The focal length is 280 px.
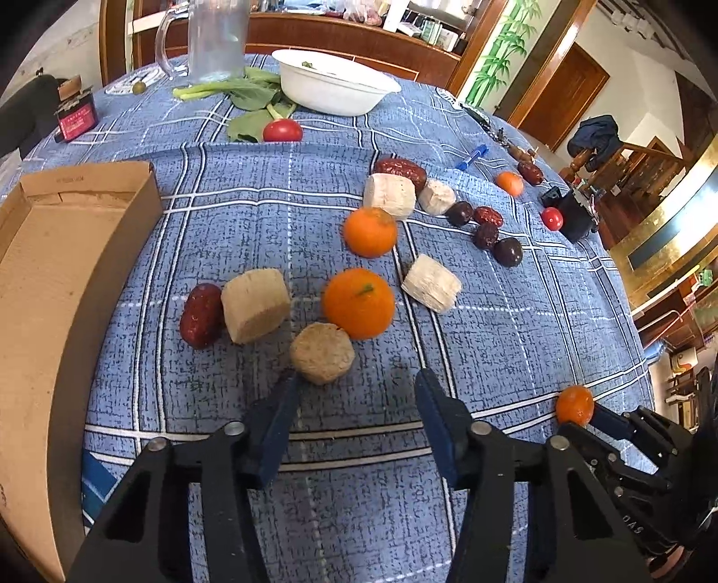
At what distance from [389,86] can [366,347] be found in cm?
29.4

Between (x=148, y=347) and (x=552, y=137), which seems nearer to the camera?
(x=148, y=347)

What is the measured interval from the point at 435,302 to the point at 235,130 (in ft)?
0.74

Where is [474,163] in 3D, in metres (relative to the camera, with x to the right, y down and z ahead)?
(0.146, -0.174, 0.294)

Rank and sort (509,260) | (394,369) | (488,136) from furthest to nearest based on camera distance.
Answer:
1. (488,136)
2. (509,260)
3. (394,369)

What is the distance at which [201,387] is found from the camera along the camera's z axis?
0.11 meters

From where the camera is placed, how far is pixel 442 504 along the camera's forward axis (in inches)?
4.38

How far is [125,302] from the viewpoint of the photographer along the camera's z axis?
0.12m

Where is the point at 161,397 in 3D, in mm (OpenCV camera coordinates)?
(-94, 45, 101)

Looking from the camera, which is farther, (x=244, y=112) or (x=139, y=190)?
(x=244, y=112)

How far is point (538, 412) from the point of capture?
15.1 centimetres

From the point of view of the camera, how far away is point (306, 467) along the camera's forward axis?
0.11 metres

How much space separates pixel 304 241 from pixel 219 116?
192mm

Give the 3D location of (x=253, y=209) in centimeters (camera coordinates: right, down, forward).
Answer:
(-6.9, -6.1, 16.4)

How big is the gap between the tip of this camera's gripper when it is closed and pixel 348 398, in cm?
1.3

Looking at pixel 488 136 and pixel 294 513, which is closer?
pixel 294 513

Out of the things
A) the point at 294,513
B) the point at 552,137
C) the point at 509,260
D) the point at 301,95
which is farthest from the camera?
the point at 552,137

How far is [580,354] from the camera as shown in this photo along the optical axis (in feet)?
0.62

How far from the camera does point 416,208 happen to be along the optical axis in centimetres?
21.2

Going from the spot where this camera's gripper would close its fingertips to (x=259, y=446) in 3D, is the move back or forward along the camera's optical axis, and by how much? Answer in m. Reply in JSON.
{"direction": "back", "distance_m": 0.062}

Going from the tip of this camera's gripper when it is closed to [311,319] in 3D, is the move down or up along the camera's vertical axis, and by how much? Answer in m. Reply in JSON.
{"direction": "up", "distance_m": 0.025}

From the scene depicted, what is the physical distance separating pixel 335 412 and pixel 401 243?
0.391 ft

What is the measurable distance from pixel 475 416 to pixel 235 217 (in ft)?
0.62

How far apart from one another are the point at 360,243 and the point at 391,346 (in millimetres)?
61

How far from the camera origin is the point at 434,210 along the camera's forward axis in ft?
0.68

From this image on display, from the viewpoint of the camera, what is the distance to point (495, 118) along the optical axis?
0.44 metres

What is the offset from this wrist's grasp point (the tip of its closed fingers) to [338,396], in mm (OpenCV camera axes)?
(-9, 11, -3)
